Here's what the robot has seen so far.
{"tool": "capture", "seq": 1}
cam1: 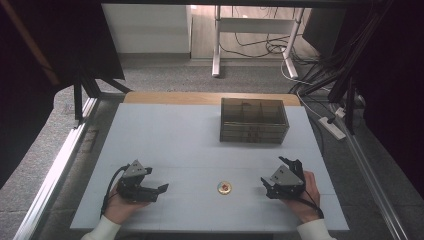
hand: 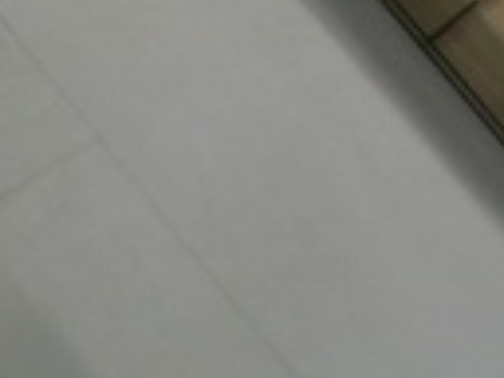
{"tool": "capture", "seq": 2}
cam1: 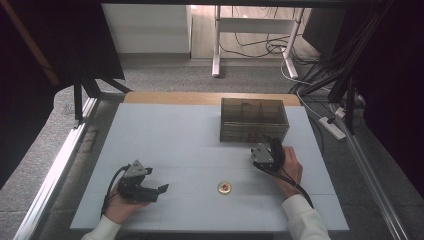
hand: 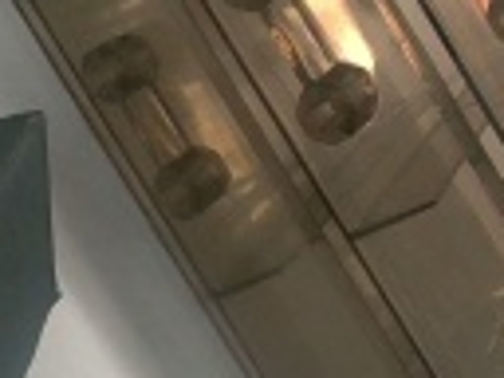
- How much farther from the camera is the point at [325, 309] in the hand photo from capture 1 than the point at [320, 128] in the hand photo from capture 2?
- 1 inch.
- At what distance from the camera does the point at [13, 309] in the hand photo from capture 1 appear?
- 6 inches.
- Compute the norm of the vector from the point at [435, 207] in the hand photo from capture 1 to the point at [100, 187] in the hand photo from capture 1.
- 3 inches.
